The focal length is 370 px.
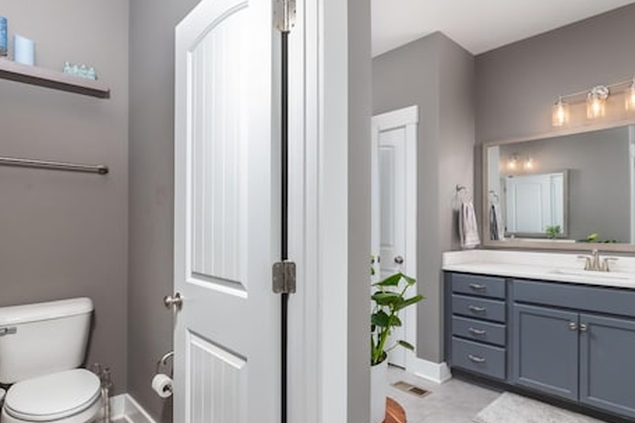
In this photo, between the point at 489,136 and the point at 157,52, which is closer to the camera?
the point at 157,52

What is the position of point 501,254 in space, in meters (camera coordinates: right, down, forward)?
(1.59, 0.37, 3.04)

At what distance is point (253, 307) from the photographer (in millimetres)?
1050

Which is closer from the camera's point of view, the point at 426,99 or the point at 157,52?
the point at 157,52

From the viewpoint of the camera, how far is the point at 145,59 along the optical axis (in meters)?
2.14

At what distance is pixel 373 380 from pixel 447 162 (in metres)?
2.17

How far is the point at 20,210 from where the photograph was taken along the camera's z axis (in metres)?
2.06

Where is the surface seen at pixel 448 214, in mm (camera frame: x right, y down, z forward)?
(1073, 27, 2913)

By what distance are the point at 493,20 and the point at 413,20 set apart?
59 centimetres

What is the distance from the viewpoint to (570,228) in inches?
106

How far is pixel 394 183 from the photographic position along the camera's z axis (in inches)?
125

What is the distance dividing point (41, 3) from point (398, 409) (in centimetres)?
274

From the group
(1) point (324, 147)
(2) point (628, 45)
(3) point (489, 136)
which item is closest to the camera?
(1) point (324, 147)

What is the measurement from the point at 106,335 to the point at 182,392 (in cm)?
109

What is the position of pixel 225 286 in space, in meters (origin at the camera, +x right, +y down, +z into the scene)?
(-0.30, 0.25, 1.22)

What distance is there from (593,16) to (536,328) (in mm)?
2265

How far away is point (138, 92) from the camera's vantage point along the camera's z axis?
2.21 m

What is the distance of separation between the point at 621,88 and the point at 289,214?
9.14 ft

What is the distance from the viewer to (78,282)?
2184 millimetres

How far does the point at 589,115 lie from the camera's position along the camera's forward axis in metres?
2.60

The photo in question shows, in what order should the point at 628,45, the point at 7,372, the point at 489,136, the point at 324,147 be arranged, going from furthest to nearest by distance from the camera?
the point at 489,136, the point at 628,45, the point at 7,372, the point at 324,147

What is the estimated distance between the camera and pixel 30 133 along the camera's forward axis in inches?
82.7

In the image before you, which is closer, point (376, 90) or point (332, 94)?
point (332, 94)
